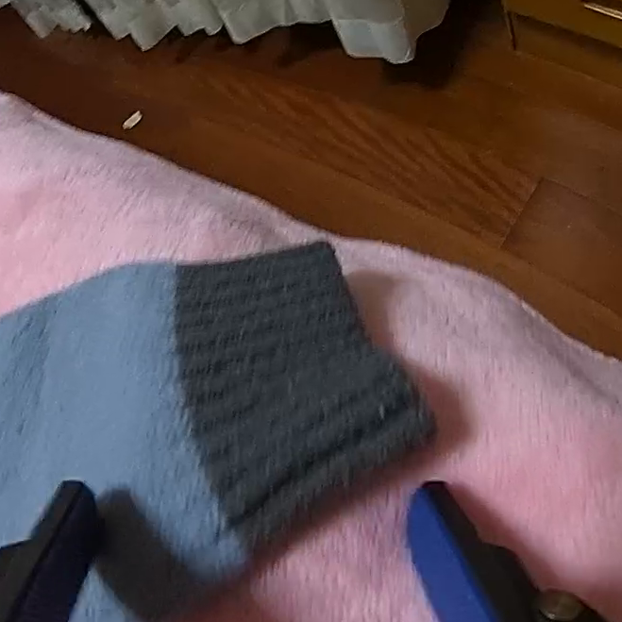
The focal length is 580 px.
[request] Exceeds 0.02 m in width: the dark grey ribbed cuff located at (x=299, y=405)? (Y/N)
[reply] Y
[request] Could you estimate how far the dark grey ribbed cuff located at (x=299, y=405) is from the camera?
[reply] 12.0 cm
